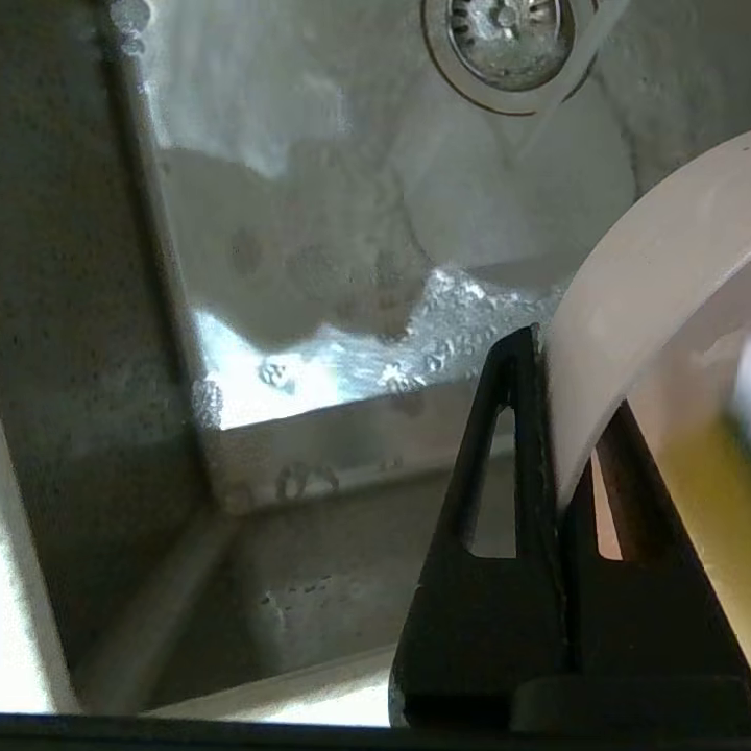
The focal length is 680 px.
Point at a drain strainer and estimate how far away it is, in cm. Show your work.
Position in the image: (500, 40)
Edge pixels: (432, 57), (567, 57)
Apparent span = 567 - 432 = 135 px
Real span ≈ 9.0 cm
Distance = focal length × real span / apparent span = 680 × 9.0 / 135 = 45.3 cm
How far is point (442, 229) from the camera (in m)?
0.43
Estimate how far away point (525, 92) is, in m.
0.44
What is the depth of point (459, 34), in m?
0.43
